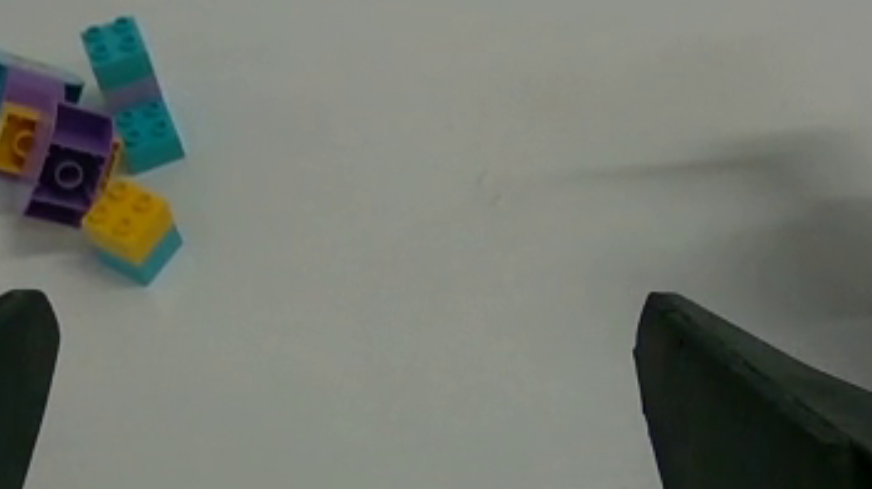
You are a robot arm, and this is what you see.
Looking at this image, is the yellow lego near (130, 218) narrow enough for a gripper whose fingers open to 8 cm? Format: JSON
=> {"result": true}
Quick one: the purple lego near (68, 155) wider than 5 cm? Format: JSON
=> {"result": false}
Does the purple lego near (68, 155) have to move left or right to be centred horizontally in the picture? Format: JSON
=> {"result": "right"}
